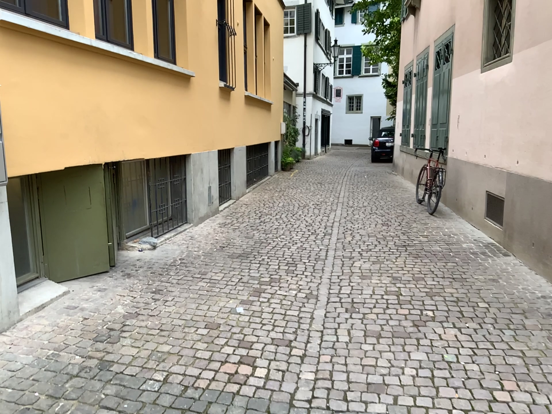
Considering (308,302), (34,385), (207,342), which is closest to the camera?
(34,385)

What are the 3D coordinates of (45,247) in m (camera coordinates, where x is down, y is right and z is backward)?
(0.35, -1.96, -3.99)

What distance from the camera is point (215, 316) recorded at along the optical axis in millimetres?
3535

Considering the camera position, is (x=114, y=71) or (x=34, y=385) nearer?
(x=34, y=385)

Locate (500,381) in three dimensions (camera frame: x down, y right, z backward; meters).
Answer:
(0.99, 1.30, -2.61)

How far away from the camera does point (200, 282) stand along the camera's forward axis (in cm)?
427

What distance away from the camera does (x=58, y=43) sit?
3.60 m

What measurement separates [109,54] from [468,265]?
4104 mm

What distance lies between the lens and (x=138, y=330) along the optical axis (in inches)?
128

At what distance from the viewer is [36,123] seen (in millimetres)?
3391

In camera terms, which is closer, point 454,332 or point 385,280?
point 454,332

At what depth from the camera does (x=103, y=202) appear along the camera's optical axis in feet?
14.6

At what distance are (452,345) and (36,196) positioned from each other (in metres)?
3.41

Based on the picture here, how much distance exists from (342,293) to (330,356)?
1118mm

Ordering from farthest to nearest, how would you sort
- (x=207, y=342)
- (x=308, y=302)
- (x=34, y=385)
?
(x=308, y=302)
(x=207, y=342)
(x=34, y=385)

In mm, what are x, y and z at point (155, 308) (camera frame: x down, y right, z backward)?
(798, -917, -3635)

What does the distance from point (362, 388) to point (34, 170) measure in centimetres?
271

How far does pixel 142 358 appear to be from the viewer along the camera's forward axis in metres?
2.86

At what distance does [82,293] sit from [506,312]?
11.2 feet

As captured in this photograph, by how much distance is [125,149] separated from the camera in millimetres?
4605

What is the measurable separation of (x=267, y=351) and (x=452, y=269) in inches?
96.3

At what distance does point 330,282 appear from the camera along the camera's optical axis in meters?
4.33
